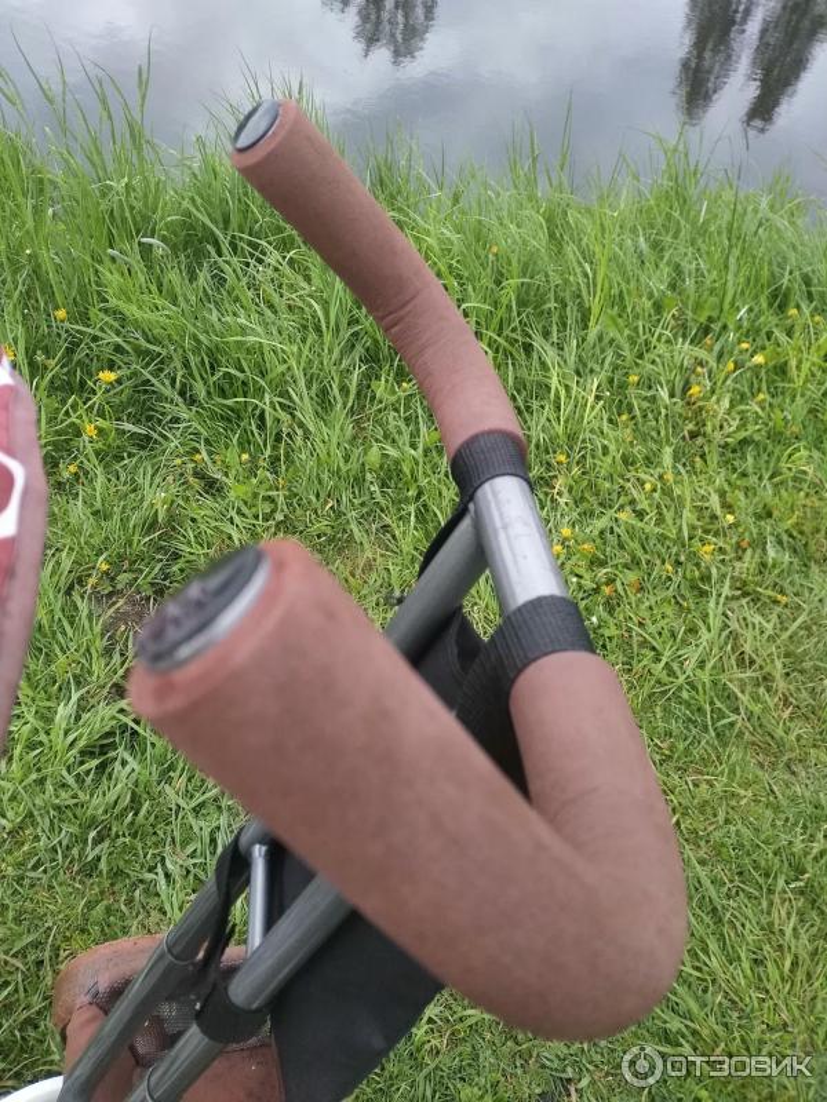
**Teleop here, how wide is the metal tube at (437, 590) so I can set the jaws (mm)? Answer in JSON.**
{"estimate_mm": 17}

**Between the brown foam grip at (444, 803) and the metal tube at (437, 590), which is at greater depth? Answer in JSON.**
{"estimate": "metal tube"}

